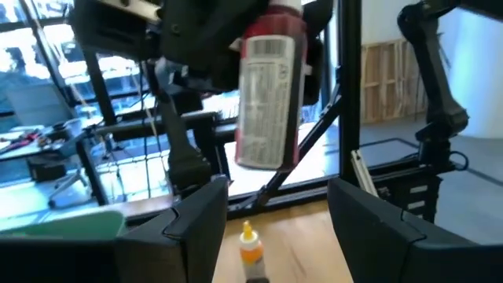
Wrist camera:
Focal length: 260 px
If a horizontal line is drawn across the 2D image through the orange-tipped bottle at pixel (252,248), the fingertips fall above it.
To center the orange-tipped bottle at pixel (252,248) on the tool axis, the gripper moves 0.013 m to the left and 0.212 m down.
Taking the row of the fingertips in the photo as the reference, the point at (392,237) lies below it.
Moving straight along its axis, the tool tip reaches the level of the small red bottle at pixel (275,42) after 0.036 m.
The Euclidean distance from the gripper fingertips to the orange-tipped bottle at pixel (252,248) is 0.290 m.
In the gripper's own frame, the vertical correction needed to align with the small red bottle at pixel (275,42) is 0.060 m up.
